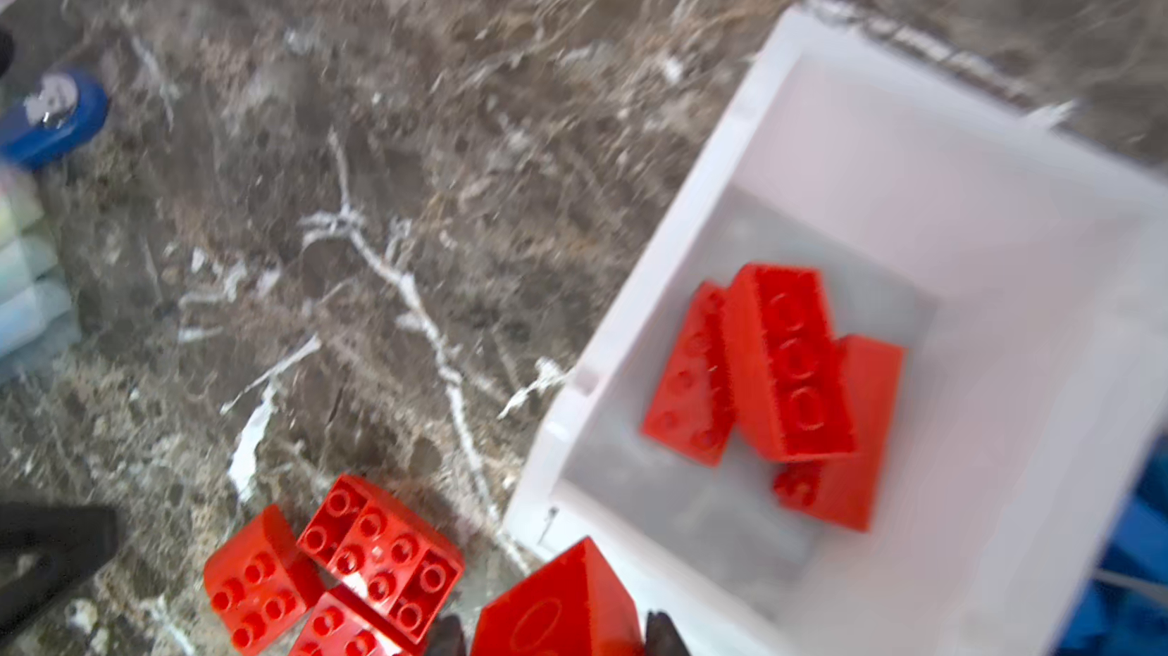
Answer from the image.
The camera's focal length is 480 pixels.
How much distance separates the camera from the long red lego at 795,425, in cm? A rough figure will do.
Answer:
15
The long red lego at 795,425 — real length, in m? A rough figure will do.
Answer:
0.06
